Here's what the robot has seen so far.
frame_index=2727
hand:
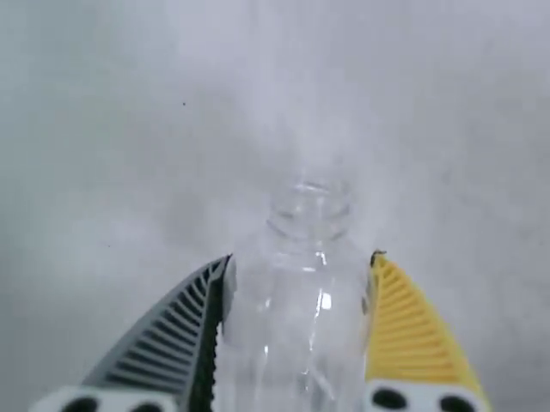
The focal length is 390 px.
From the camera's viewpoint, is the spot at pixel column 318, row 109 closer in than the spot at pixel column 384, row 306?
No.
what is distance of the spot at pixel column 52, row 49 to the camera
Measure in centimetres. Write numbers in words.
Sixteen centimetres.
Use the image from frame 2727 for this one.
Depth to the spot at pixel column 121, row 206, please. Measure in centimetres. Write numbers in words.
Seventeen centimetres.
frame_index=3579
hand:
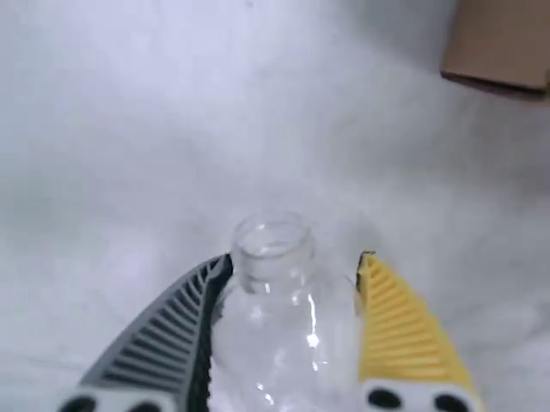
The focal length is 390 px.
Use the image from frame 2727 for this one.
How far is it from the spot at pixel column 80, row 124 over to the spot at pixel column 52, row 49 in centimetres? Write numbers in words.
Three centimetres.
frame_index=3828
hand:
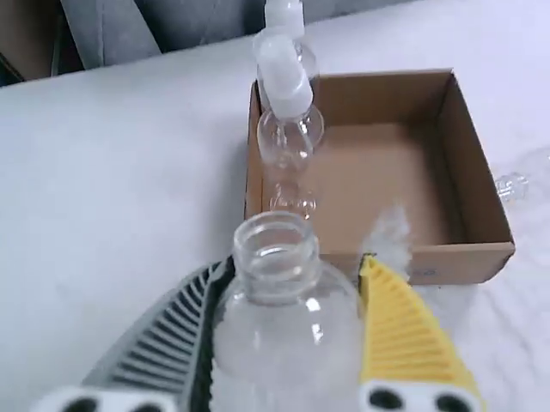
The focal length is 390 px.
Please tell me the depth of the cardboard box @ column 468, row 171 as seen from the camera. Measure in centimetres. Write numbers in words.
Twenty-eight centimetres.
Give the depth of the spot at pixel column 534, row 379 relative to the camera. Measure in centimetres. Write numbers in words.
Twenty-two centimetres.
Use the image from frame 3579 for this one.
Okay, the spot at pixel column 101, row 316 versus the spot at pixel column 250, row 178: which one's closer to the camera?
The spot at pixel column 250, row 178.
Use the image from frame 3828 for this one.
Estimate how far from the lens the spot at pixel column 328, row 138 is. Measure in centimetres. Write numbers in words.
Thirty-five centimetres.
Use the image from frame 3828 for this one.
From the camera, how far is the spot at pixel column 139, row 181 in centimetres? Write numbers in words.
Thirty-six centimetres.
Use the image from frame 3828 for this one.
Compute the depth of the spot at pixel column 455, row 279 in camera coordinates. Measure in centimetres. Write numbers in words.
Twenty-six centimetres.
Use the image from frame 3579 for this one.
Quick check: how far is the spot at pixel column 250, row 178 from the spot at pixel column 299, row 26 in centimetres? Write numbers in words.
Five centimetres.
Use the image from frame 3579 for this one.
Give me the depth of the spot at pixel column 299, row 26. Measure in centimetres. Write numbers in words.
Eleven centimetres.
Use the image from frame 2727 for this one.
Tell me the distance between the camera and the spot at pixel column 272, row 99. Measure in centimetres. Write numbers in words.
Fifteen centimetres.
